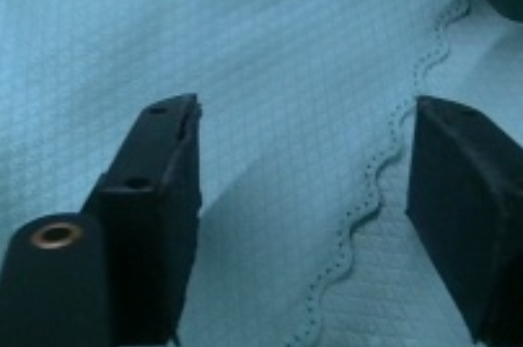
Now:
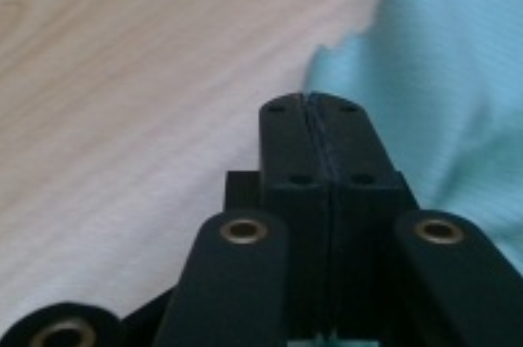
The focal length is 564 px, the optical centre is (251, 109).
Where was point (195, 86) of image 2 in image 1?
out of view
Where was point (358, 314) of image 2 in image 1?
on the gripper
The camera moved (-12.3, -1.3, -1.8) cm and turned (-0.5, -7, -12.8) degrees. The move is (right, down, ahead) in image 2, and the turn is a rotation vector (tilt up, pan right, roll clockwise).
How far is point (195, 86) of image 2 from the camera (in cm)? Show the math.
Same point in image 1: out of view, so can't triangulate
Estimated depth ≈ 17.2 cm
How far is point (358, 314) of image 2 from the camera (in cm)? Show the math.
Same point in image 1: it moves with the camera, so can't triangulate
Estimated depth ≈ 8.0 cm
